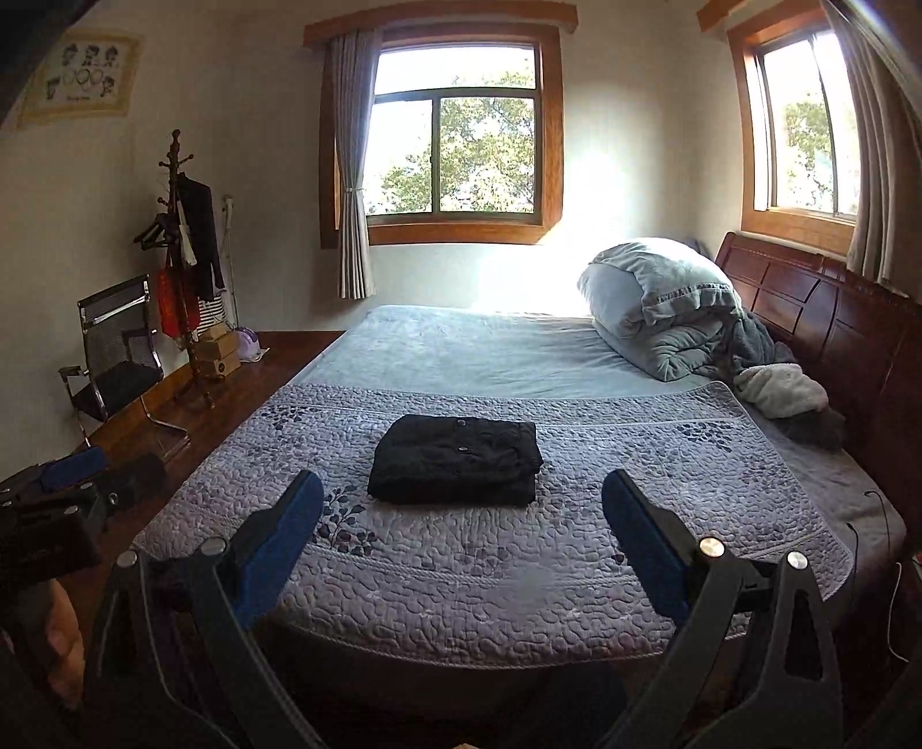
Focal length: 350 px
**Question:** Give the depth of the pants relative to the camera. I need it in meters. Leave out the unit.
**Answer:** 0.671

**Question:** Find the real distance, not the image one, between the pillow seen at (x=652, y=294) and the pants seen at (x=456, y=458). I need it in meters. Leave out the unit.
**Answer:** 0.923

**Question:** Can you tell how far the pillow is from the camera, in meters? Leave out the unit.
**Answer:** 1.093

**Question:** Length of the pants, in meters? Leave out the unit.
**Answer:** 0.339

